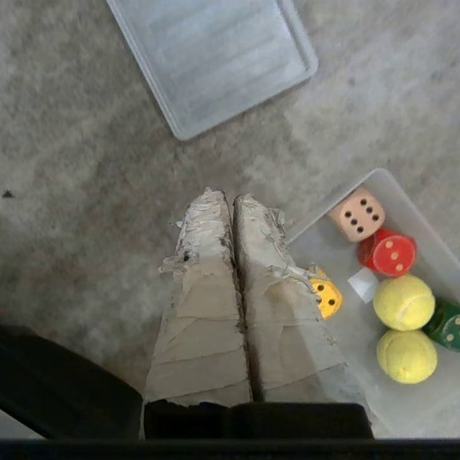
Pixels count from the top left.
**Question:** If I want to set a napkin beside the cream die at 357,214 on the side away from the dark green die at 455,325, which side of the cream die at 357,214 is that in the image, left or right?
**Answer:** left

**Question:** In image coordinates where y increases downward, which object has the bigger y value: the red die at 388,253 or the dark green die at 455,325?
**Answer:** the dark green die

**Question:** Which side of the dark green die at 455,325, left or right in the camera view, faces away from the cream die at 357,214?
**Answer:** right

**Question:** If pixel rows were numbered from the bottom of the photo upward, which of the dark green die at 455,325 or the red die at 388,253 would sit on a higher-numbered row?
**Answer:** the red die

